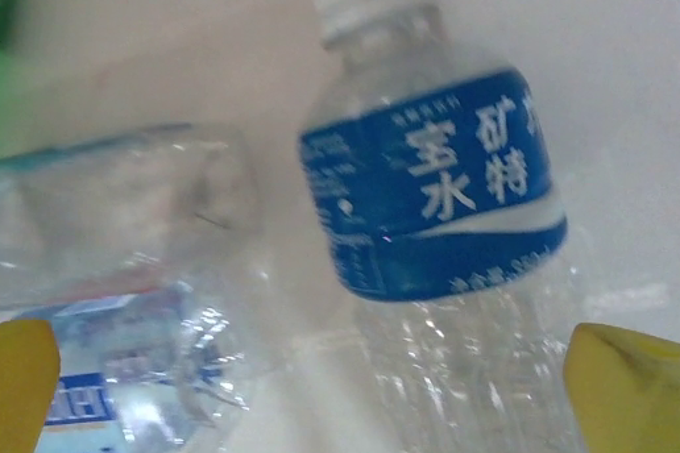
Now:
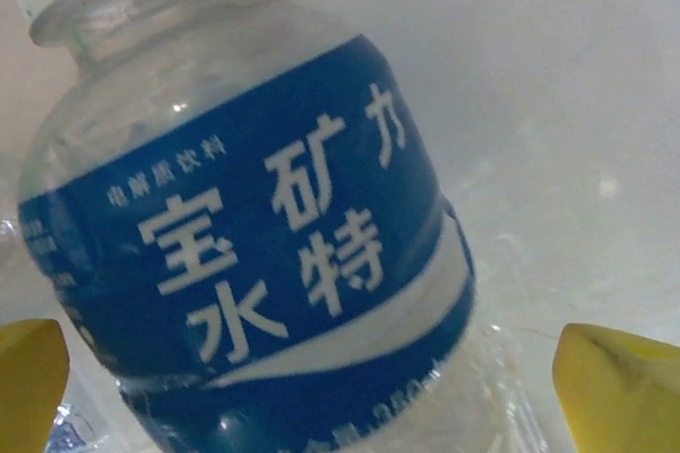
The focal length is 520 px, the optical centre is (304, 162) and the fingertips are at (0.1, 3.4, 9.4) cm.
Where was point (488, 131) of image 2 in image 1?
[575, 151]
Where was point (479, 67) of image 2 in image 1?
[574, 107]
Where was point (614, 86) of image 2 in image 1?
[665, 131]
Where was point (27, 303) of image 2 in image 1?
[241, 214]
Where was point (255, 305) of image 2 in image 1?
[461, 188]
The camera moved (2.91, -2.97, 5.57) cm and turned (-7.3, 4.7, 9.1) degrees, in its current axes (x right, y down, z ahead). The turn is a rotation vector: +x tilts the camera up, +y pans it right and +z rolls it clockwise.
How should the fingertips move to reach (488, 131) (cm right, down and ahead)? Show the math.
In image 1: (575, 151)
Lens distortion: small
Corrected for the turn = (575, 151) rotated by (7.3, -4.7, -9.1) degrees = (517, 47)
Parallax in y = 47 - 131 = -84 px
Pixels from centre = 47 - 162 = -115 px
Depth = (focal length × move down - pixels from centre × move ahead) / parallax = (520 × (-2.97) - (-115) × 5.57) / (-84) = (-1544.4 - (-640.55)) / (-84) = -903.85 / (-84) = 10.8 cm
Right of the camera = (x - centre x) × depth / focal length = (488 - 304) × 10.8 / 520 = 3.8 cm
Down from the camera = (y - centre y) × depth / focal length = (131 - 162) × 10.8 / 520 = -0.6 cm
From the fingertips = (right, down, depth) - fingertips = (3.8, -0.6, 10.8) - (0.1, 3.4, 9.4) = (3.7, -4.0, 1.4) cm
Would closing now pinch that exact spot? no
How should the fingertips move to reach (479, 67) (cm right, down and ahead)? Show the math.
In image 1: (574, 107)
Lens distortion: small
Corrected for the turn = (574, 107) rotated by (7.3, -4.7, -9.1) degrees = (511, 4)
Parallax in y = 4 - 67 = -63 px
Pixels from centre = 4 - 162 = -158 px
Depth = (focal length × move down - pixels from centre × move ahead) / parallax = (520 × (-2.97) - (-158) × 5.57) / (-63) = (-1544.4 - (-880.06)) / (-63) = -664.34 / (-63) = 10.5 cm
Right of the camera = (x - centre x) × depth / focal length = (479 - 304) × 10.5 / 520 = 3.5 cm
Down from the camera = (y - centre y) × depth / focal length = (67 - 162) × 10.5 / 520 = -1.9 cm
From the fingertips = (right, down, depth) - fingertips = (3.5, -1.9, 10.5) - (0.1, 3.4, 9.4) = (3.4, -5.3, 1.1) cm
Would closing now pinch that exact spot? no
